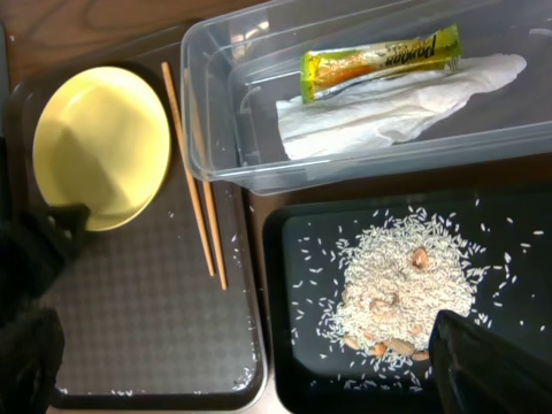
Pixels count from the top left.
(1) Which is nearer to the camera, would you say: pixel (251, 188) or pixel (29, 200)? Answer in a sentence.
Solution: Of pixel (251, 188) and pixel (29, 200), the camera is closer to pixel (251, 188).
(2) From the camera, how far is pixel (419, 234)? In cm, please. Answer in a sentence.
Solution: The distance between the lens and pixel (419, 234) is 34.6 centimetres.
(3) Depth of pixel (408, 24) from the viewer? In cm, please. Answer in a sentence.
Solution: From the lens, pixel (408, 24) is about 33.4 centimetres away.
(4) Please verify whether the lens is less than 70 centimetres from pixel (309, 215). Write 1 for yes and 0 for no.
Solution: 1
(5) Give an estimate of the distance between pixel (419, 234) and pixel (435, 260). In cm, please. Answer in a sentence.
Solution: distance from pixel (419, 234) to pixel (435, 260) is roughly 2.6 centimetres
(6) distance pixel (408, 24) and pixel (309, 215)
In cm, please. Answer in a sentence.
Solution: Pixel (408, 24) and pixel (309, 215) are 18.9 centimetres apart.
